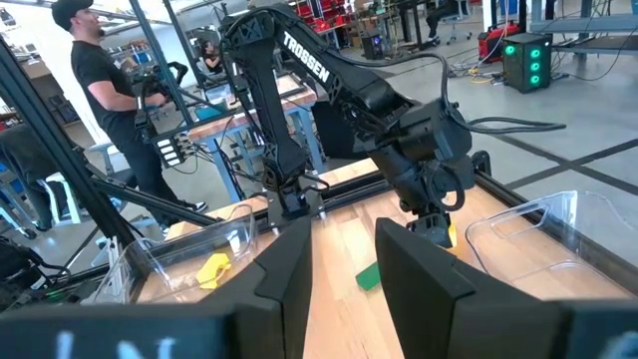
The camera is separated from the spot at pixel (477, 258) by 18.6 inches.
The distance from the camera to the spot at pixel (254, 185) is 93.7 inches.
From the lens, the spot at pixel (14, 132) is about 76.5 inches away.
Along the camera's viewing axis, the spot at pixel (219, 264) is 23.2 inches out.
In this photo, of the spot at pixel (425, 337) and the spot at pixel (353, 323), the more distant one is the spot at pixel (353, 323).
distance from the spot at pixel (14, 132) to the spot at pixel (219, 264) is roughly 86.6 inches
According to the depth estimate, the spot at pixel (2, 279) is 24.7 inches from the camera.
